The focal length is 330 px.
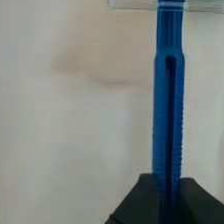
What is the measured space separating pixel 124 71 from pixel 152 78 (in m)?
0.01

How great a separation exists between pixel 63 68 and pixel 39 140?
3.6 cm

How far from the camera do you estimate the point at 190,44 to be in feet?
0.55

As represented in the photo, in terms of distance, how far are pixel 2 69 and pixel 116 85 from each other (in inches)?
2.13

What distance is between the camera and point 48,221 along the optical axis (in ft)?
0.48

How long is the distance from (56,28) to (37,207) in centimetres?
8.6

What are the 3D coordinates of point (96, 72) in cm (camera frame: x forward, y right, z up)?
(16.1, -0.7, 1.9)

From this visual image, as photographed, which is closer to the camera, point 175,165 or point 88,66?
point 175,165

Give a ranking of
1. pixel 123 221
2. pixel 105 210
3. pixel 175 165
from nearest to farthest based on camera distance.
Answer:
pixel 123 221, pixel 175 165, pixel 105 210

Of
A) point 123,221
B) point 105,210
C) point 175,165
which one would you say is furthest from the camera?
point 105,210

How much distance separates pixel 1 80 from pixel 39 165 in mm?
44

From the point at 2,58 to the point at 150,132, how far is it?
7.8cm

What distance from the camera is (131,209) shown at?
7.8 centimetres

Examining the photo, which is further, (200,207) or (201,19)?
(201,19)

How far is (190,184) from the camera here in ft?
0.32

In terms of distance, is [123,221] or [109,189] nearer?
[123,221]

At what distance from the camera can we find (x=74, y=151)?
153 mm

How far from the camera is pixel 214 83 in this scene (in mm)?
162

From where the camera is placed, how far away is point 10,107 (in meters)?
0.16

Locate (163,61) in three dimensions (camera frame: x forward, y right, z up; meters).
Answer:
(0.100, 0.016, 0.015)

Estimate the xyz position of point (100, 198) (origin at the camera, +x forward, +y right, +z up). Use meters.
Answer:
(0.149, -0.005, -0.039)

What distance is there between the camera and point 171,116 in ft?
0.33

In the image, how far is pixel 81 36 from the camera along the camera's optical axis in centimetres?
16.5
